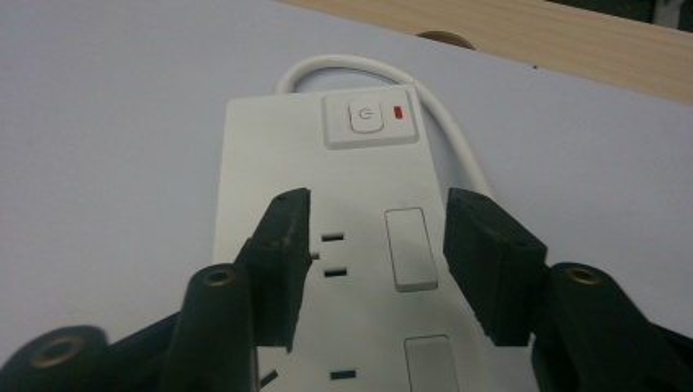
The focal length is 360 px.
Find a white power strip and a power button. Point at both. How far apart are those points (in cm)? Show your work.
White power strip: pixel (388, 330), depth ~ 11.1 cm
Power button: pixel (365, 106), depth ~ 15.0 cm
Gap across the image ~ 8.0 cm
Depth gap = 15.0 - 11.1 = 3.9 cm
Distance = sqrt(gap across the image**2 + depth gap**2) = sqrt(8.0**2 + 3.9**2) = 8.9 cm
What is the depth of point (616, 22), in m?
0.24
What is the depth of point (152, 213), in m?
0.16
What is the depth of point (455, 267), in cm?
9.7
